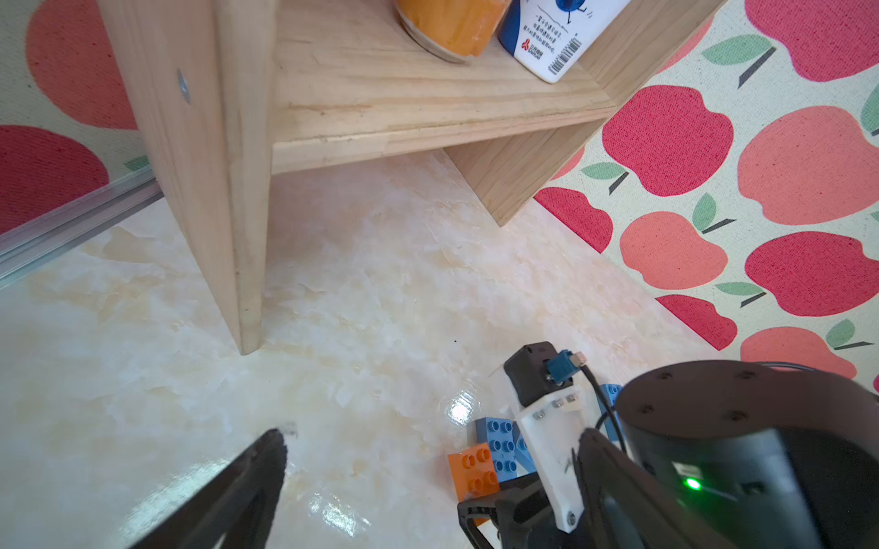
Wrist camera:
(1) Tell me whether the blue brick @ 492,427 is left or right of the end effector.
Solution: Right.
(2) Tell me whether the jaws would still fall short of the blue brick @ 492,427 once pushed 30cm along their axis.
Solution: No.
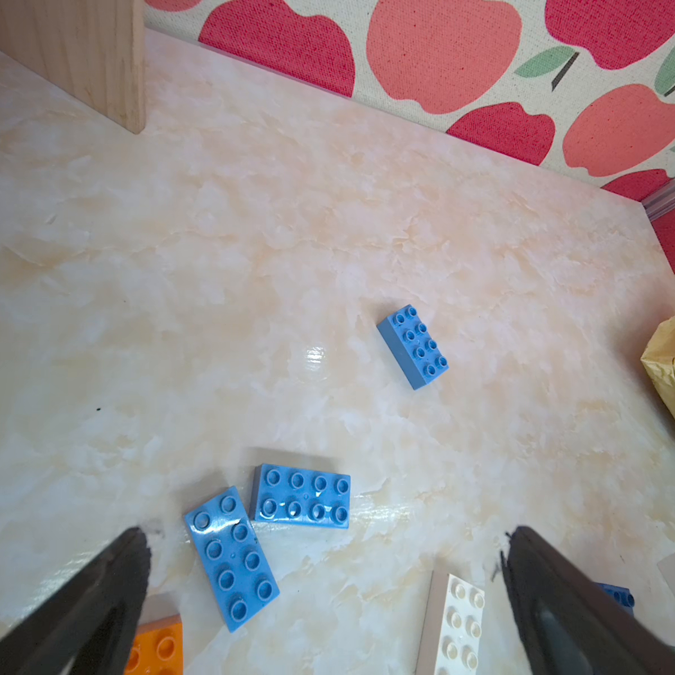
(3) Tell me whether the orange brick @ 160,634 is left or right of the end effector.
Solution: Left.
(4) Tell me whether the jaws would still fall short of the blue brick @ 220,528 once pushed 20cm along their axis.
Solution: No.
